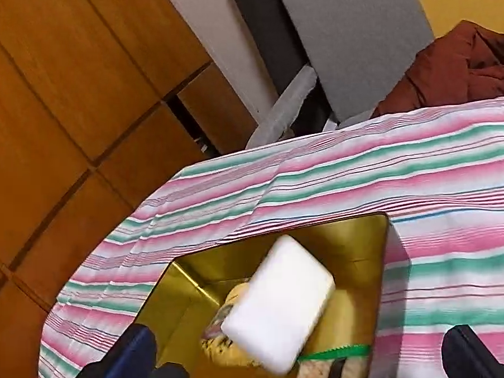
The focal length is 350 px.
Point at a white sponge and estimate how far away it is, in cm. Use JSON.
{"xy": [273, 319], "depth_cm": 23.0}
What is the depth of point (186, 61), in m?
1.19
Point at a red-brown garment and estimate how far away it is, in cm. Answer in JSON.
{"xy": [475, 54], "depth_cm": 46.5}
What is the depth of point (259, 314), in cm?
22.9
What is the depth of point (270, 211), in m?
0.44
